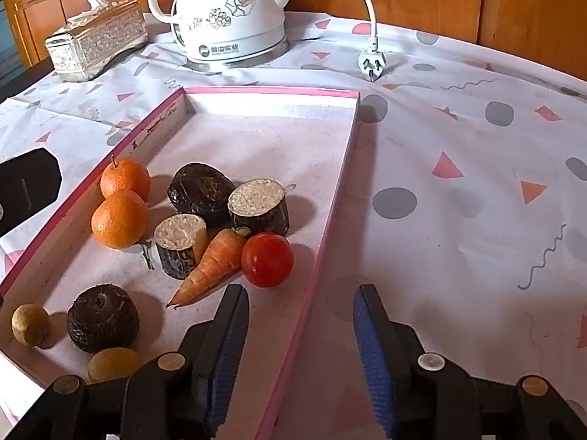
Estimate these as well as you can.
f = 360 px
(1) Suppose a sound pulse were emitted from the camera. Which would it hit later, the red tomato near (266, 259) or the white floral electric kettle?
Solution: The white floral electric kettle
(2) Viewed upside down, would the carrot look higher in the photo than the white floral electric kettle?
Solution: Yes
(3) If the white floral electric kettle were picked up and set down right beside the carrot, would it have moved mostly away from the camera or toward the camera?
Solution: Toward the camera
